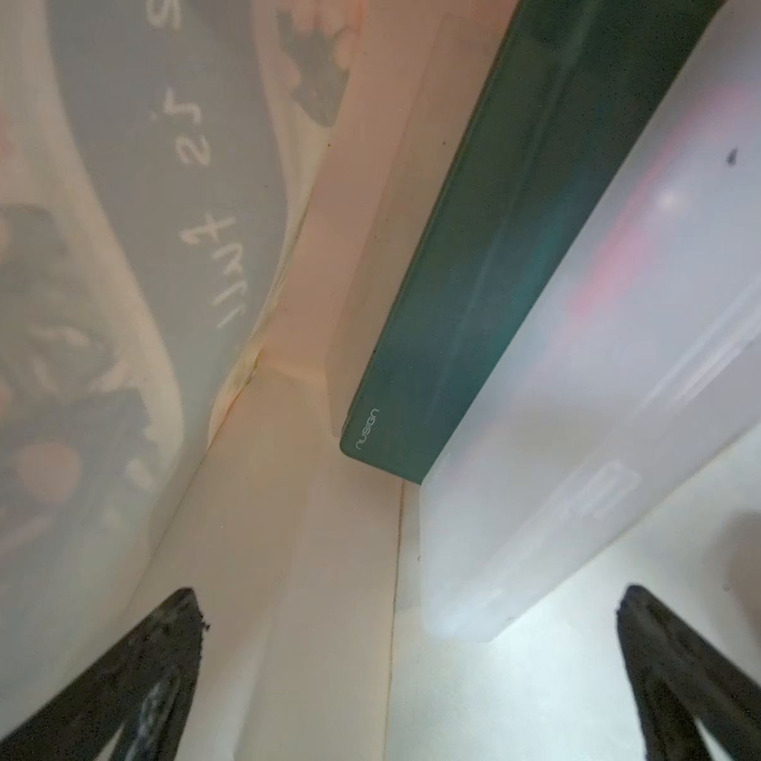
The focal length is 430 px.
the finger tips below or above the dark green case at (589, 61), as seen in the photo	below
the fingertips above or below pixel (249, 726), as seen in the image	above
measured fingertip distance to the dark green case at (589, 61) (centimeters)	15
